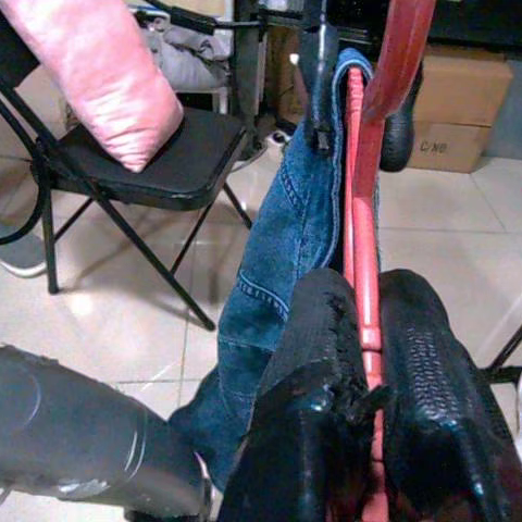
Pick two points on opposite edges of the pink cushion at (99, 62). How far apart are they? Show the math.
Physical size ~ 19.0 cm
Edge pixels: (60, 90), (142, 32)
Apparent size = sqrt((142 - 60)**2 + (90 - 32)**2) = 100 px
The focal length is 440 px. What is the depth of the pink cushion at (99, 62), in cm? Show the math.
Distance = focal length * physical size / apparent size = 440 * 19.0 / 100 = 83.6 cm
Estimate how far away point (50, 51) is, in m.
0.759
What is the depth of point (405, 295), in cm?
8.1
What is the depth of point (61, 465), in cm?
31.0
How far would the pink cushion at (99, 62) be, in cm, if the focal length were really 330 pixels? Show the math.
Distance = focal length * physical size / apparent size = 330 * 19.0 / 100 = 62.7 cm
